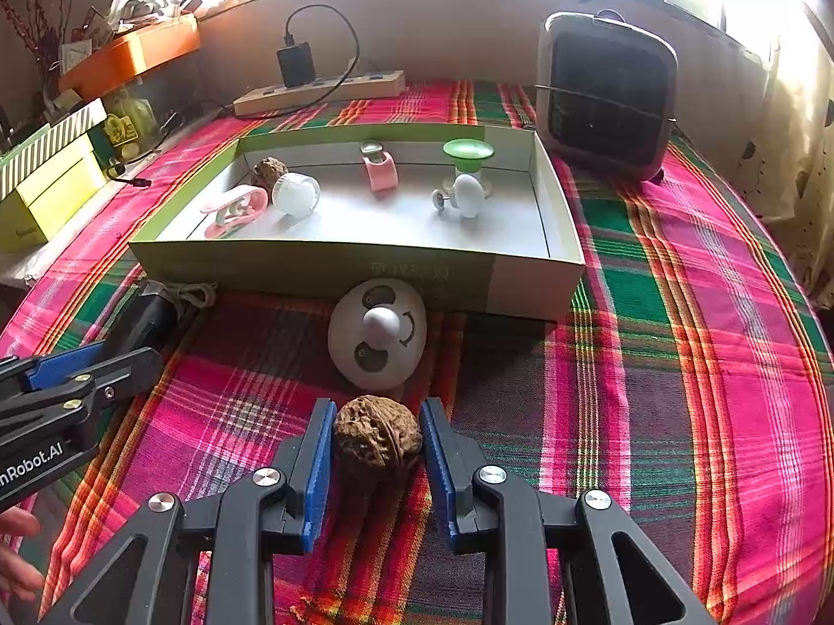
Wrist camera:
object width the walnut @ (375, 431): 0.029 meters.
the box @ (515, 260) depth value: 0.127 meters.
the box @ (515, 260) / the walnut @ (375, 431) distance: 0.082 meters.
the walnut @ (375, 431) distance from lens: 0.104 meters.
